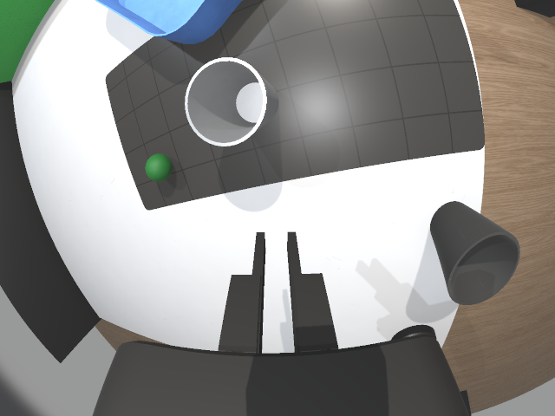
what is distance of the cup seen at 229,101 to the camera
9.4in
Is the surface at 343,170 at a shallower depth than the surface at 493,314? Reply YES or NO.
YES
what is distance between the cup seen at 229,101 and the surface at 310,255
8.8in
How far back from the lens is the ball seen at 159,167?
11.0in
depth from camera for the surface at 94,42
10.0in
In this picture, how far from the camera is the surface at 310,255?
12.5in
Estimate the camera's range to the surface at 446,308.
11.7in
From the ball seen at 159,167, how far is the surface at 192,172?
1.9in
